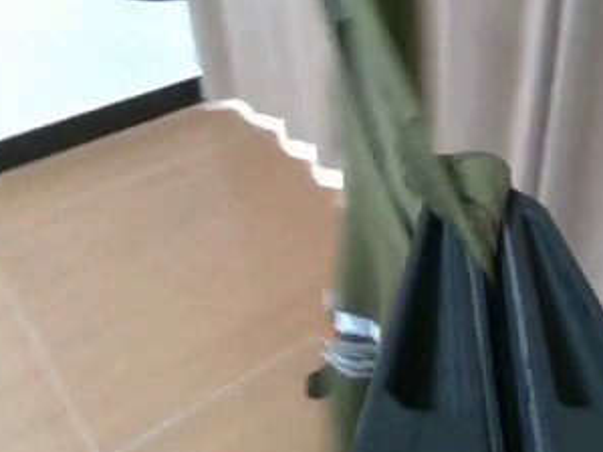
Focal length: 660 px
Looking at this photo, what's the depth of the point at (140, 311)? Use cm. 144.9 cm
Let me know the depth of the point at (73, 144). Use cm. 200.3 cm
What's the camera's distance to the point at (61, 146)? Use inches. 78.6 in
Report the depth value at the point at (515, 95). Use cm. 97.1 cm
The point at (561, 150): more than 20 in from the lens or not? Yes
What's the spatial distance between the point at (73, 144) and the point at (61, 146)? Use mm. 31 mm
